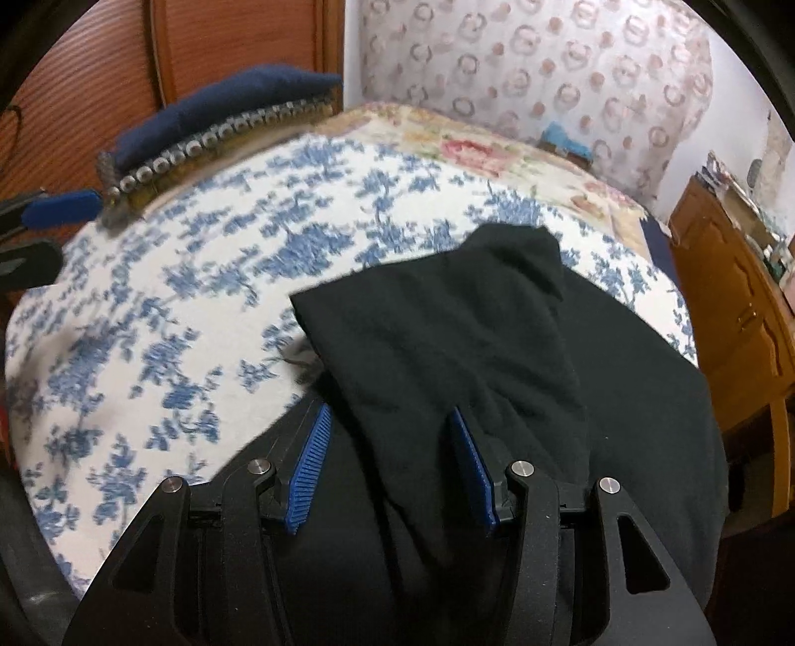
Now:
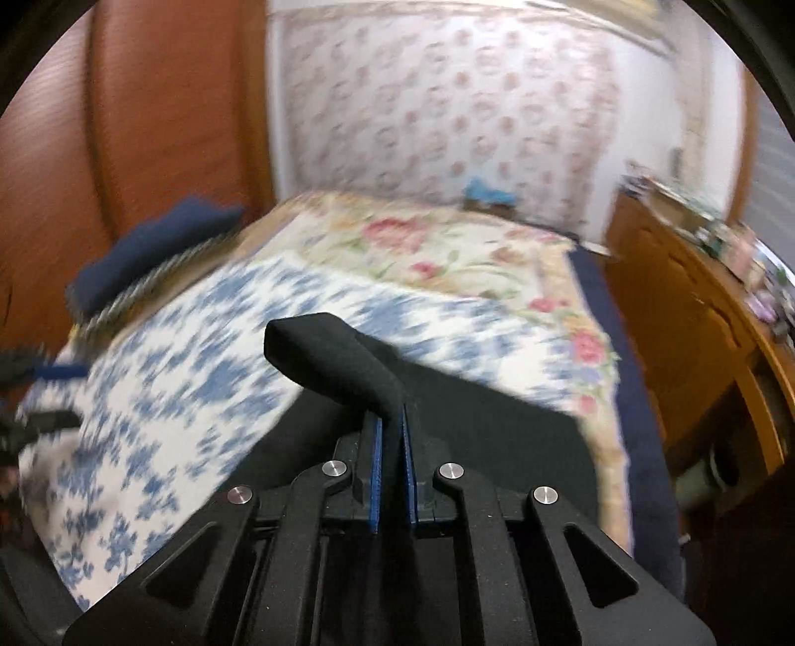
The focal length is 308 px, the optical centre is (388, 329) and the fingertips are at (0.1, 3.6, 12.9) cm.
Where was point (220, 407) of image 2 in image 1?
[301, 285]
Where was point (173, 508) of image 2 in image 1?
[209, 434]
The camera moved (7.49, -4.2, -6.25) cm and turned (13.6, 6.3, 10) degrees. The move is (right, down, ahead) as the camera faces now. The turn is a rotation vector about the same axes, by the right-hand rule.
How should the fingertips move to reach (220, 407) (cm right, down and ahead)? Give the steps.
Match in image 1: (301, 285)
Lens distortion: too large to triangulate
Estimated depth ~ 23.4 cm
Right of the camera ~ -14.7 cm
Down from the camera ~ 6.8 cm
Offset = (right, down, depth) - fingertips = (-14.7, 6.8, 23.4) - (0.1, 3.6, 12.9) = (-14.8, 3.2, 10.5) cm
Between the fingers? no
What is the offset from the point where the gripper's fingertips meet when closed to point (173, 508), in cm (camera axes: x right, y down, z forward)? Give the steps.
Match in image 1: (209, 434)
Lens distortion: too large to triangulate
Estimated depth ~ 15.7 cm
Right of the camera ~ -16.1 cm
Down from the camera ~ 13.4 cm
Offset = (right, down, depth) - fingertips = (-16.1, 13.4, 15.7) - (0.1, 3.6, 12.9) = (-16.2, 9.8, 2.8) cm
Between the fingers? no
